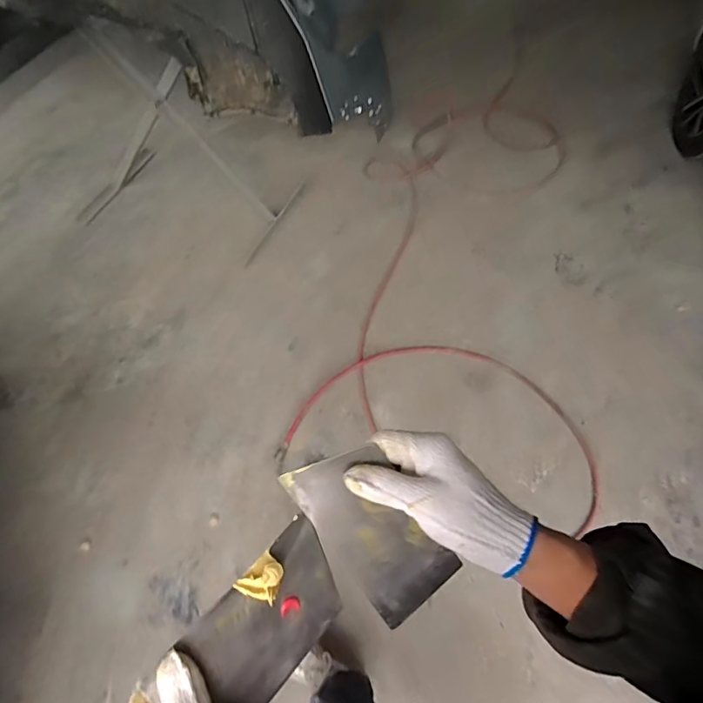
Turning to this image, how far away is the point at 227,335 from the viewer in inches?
74.41

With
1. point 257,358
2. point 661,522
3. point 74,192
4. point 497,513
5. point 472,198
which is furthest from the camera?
point 74,192

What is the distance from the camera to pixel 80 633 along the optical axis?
4.380ft

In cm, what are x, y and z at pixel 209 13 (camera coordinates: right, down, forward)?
(-36.1, -85.8, 122.9)

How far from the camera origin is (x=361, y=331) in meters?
1.810

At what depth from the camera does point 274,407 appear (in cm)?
167.9

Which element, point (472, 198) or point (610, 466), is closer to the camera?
point (610, 466)

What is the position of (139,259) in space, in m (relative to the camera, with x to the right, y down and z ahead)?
(-0.918, -0.398, 2.098)

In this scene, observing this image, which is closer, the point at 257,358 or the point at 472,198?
the point at 257,358

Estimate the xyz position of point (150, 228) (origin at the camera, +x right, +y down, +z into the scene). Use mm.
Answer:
(-902, -552, 2171)

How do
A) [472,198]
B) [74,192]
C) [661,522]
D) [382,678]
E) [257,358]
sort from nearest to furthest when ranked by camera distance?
[382,678] < [661,522] < [257,358] < [472,198] < [74,192]

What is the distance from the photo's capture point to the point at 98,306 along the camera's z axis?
6.104 ft

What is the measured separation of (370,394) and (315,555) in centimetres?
129.2

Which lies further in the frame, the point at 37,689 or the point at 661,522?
the point at 661,522

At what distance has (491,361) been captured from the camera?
1.647m

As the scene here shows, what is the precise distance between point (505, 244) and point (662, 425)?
0.927 metres

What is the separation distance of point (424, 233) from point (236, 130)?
114.1 cm

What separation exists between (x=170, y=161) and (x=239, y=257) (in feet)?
2.059

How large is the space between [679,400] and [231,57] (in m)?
1.627

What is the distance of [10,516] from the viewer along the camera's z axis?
1.508 metres

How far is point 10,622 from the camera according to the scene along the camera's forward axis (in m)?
1.344

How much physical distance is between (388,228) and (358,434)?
0.986 meters

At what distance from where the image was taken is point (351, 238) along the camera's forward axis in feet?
6.822
